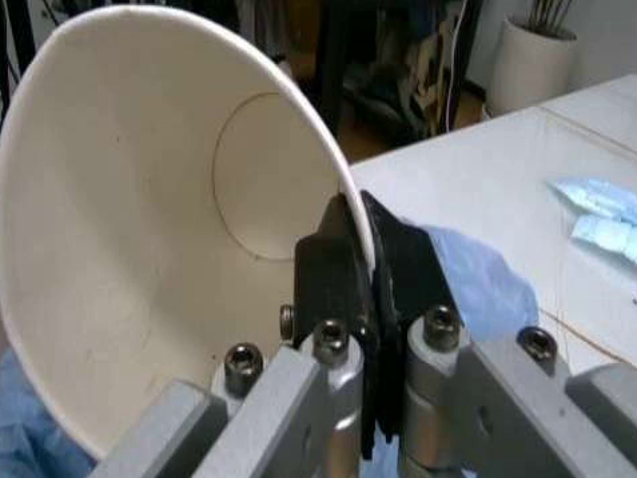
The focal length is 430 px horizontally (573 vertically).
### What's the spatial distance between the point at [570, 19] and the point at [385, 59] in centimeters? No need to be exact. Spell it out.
one hundred seven centimetres

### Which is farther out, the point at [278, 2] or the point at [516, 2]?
the point at [516, 2]

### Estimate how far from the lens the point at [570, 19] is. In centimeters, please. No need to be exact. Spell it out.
two hundred forty centimetres

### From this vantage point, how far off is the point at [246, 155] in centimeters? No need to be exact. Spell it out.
sixteen centimetres

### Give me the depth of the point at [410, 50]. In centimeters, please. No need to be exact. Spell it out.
two hundred thirty-one centimetres

